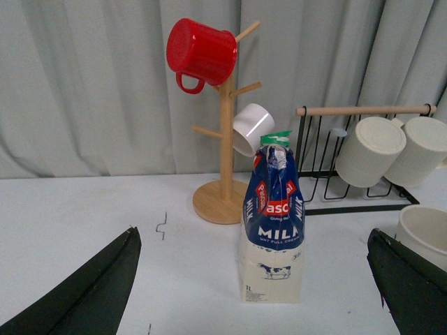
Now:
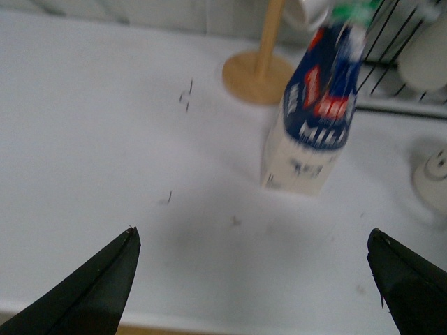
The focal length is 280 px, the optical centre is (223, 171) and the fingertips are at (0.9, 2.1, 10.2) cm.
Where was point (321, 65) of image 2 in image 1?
[264, 179]
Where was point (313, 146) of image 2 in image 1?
[274, 248]
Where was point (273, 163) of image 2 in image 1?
[246, 273]
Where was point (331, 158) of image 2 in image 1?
[294, 256]
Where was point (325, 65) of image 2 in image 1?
[267, 179]
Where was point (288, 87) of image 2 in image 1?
[245, 202]
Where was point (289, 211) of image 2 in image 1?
[274, 323]
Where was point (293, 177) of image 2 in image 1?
[268, 284]
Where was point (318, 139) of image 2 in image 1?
[275, 240]
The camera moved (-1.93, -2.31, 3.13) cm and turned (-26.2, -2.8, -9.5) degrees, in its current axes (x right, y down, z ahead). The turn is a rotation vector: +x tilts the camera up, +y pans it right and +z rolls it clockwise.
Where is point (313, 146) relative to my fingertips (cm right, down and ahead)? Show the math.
Match in image 1: (274, 248)
Lens distortion: small
Corrected for the turn = (274, 248) rotated by (26.2, 2.8, 9.5) degrees = (284, 127)
Disparity in x = 284 - 313 = -29 px
Pixels from centre = 284 - 223 = 61 px
Depth = (focal length × move right - pixels from centre × move ahead) / disparity = (280 × (-1.93) - 61 × 3.13) / (-29) = (-540.4 - 190.93) / (-29) = -731.33 / (-29) = 25.2 cm
Right of the camera = (x - centre x) × depth / focal length = (313 - 223) × 25.2 / 280 = 8.1 cm
Down from the camera = (y - centre y) × depth / focal length = (146 - 171) × 25.2 / 280 = -2.2 cm
From the fingertips = (right, down, depth) - fingertips = (8.1, -2.2, 25.2) - (0.9, 2.1, 10.2) = (7.2, -4.3, 15.0) cm
Would closing now pinch that exact spot? no
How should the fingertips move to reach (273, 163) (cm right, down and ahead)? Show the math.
Match in image 1: (246, 273)
Lens distortion: small
Corrected for the turn = (246, 273) rotated by (26.2, 2.8, 9.5) degrees = (252, 145)
Disparity in x = 252 - 273 = -21 px
Pixels from centre = 252 - 223 = 29 px
Depth = (focal length × move right - pixels from centre × move ahead) / disparity = (280 × (-1.93) - 29 × 3.13) / (-21) = (-540.4 - 90.77) / (-21) = -631.17 / (-21) = 30.1 cm
Right of the camera = (x - centre x) × depth / focal length = (273 - 223) × 30.1 / 280 = 5.4 cm
Down from the camera = (y - centre y) × depth / focal length = (163 - 171) × 30.1 / 280 = -0.9 cm
From the fingertips = (right, down, depth) - fingertips = (5.4, -0.9, 30.1) - (0.9, 2.1, 10.2) = (4.5, -3.0, 19.9) cm
Would closing now pinch that exact spot? no
